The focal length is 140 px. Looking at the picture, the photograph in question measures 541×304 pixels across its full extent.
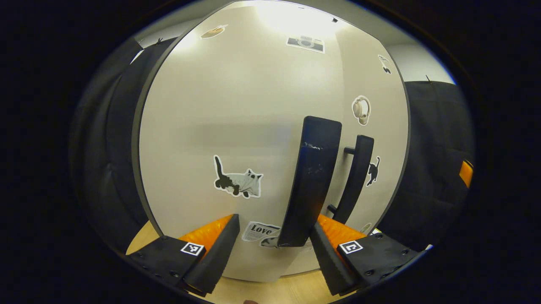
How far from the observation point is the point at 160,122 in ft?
0.363

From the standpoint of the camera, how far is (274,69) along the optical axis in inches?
4.58

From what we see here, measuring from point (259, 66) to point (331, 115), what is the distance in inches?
3.96

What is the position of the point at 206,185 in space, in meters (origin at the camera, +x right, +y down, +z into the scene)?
(-0.072, 0.041, 0.137)

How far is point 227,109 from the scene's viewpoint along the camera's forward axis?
0.396 ft

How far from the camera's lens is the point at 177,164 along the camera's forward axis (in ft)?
0.414

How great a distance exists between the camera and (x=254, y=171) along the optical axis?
141 millimetres

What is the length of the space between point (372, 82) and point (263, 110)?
0.195 m

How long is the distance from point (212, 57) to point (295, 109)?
11.6 centimetres

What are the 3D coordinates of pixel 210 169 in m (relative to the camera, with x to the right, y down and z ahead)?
(-0.064, 0.019, 0.133)

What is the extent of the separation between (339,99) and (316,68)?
5.2 centimetres

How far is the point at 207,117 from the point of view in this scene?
0.119 meters

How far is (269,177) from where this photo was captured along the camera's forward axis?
0.145 m

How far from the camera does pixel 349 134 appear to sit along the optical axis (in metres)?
0.151

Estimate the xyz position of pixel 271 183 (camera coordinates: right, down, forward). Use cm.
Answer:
(0.1, 3.7, 14.7)

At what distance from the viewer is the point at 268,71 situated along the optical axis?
0.116m

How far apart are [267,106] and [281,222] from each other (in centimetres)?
16.9

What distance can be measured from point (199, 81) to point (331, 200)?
0.238m
